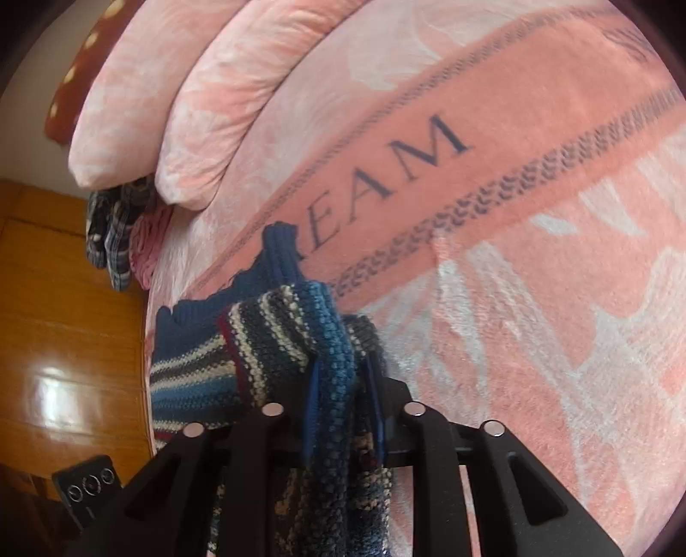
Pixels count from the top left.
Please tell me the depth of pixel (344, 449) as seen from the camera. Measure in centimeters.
Depth: 9.7 cm.
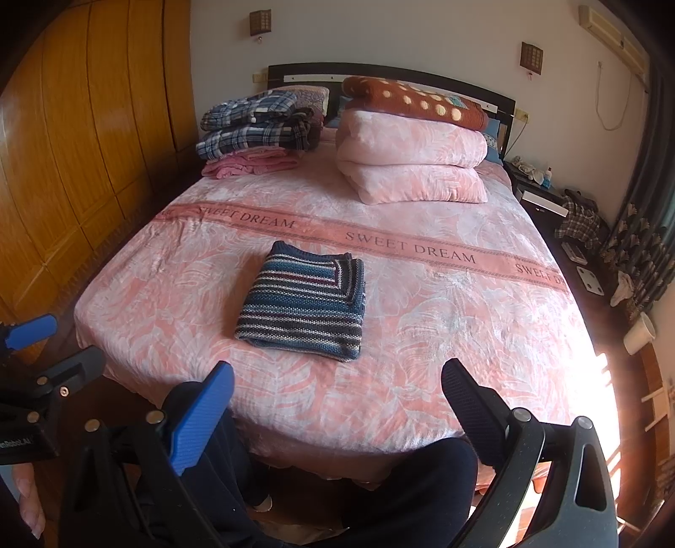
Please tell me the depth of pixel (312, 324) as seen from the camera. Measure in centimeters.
Depth: 49.7 cm.
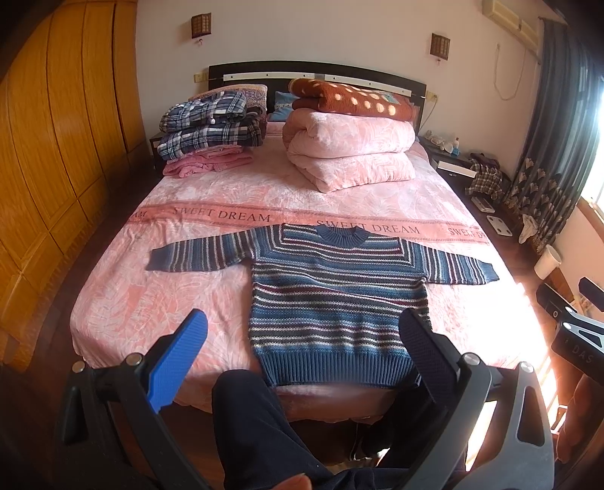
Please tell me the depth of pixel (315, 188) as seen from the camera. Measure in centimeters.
Depth: 101.5 cm.
